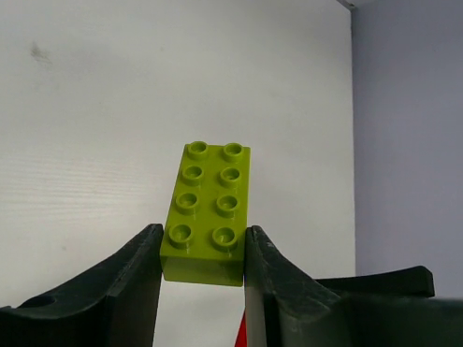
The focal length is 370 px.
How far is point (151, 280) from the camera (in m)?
0.122
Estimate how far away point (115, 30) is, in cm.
38.0
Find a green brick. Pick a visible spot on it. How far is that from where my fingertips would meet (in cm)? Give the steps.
Where the fingertips would meet: at (199, 233), depth ≈ 14.9 cm
Green brick: at (205, 227), depth ≈ 13.5 cm
Ahead = object depth - fingertip depth = 13.5 - 14.9 = -1.4 cm
Right of the fingertips ≈ 0.3 cm
Down from the fingertips ≈ -0.4 cm
Straight-line distance = √(ahead² + right² + down²) = √((-1.4)² + 0.3² + (-0.4)²) = 1.5 cm
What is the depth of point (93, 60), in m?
0.362
